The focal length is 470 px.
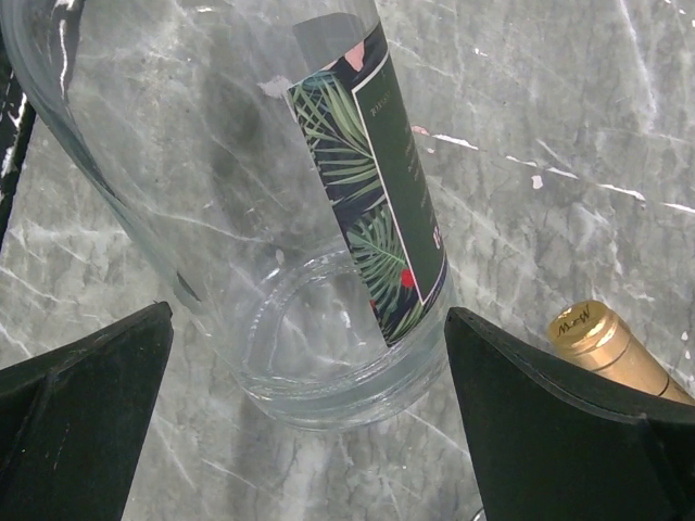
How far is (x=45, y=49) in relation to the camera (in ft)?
0.660

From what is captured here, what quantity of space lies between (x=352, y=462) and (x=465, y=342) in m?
0.146

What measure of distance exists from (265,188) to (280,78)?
5.4cm

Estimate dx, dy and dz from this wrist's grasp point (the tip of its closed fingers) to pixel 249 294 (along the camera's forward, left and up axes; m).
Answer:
(0.077, 0.034, 0.001)

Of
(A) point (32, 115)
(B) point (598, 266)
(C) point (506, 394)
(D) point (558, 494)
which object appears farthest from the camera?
(B) point (598, 266)

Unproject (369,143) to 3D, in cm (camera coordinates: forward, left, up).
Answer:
(11.2, -0.5, 2.8)

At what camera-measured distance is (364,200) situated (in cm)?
11.6

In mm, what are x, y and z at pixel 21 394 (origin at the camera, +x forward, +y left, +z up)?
(77, 55, -23)

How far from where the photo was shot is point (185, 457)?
0.761ft

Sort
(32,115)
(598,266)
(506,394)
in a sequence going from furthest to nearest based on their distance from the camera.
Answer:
(598,266) > (32,115) > (506,394)

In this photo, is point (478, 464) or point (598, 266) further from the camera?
point (598, 266)

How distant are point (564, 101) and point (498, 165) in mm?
51

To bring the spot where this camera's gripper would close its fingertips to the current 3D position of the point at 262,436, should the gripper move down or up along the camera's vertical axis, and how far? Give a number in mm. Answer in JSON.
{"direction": "down", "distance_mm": 72}

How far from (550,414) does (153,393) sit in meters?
0.106

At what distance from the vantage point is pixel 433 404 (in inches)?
9.86

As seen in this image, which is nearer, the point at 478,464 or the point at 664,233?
the point at 478,464

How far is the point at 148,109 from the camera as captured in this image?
21.4 cm

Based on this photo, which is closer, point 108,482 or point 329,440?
point 108,482

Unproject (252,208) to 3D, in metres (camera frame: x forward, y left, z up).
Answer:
(0.226, 0.046, 0.025)

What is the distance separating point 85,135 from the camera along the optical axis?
0.666 ft

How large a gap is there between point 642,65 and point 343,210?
0.241 metres

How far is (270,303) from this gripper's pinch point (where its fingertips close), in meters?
0.082

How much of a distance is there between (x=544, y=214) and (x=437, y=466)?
0.146 m

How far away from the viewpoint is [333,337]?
0.728 ft

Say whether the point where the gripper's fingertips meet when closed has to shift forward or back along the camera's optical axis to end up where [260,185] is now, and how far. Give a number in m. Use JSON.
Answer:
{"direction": "forward", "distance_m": 0.077}

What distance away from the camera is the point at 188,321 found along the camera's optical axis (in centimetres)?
23.1

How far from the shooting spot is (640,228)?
266 millimetres
